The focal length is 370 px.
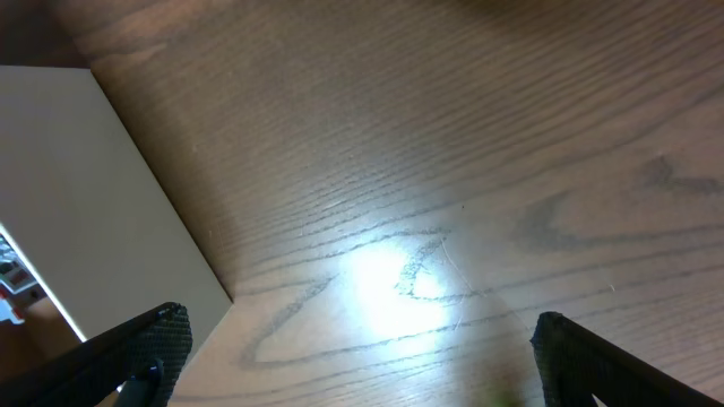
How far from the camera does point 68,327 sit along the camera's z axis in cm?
29.1

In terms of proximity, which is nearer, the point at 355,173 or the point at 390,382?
the point at 355,173

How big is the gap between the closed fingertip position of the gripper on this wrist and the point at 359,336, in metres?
0.19

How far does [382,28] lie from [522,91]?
0.286ft

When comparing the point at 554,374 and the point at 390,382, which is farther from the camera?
the point at 390,382

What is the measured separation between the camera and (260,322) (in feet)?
0.92

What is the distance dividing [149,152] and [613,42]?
0.946 feet

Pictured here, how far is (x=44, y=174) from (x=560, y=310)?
1.020 ft

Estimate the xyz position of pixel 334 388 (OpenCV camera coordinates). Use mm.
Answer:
(-19, 149, 291)

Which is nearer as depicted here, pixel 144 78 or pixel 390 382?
pixel 144 78

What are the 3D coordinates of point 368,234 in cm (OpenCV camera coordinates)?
(0.6, 2.2, 24.7)

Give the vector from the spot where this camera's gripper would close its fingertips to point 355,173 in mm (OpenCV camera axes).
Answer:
(-2, -53, 141)

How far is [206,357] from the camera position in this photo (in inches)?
11.65

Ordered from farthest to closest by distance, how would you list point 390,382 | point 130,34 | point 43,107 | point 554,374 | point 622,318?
1. point 390,382
2. point 622,318
3. point 130,34
4. point 43,107
5. point 554,374

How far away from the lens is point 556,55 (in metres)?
0.20

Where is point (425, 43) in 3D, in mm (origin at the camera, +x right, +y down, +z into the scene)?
(38, -90, 208)

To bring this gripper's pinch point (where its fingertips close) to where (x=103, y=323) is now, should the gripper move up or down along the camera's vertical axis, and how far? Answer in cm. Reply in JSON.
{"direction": "down", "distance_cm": 2.3}

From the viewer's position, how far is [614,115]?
208 mm

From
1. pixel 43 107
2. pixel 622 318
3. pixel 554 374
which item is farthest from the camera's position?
pixel 622 318

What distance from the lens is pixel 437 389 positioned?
281 mm

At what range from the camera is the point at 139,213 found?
0.733ft

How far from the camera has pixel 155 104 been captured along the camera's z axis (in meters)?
0.23

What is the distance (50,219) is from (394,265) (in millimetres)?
190

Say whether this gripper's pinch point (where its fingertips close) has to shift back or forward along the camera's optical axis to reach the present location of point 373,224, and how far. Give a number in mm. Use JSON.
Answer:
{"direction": "forward", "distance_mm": 150}

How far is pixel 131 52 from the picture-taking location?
227 millimetres

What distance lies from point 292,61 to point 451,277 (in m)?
0.17

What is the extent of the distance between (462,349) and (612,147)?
0.549 feet
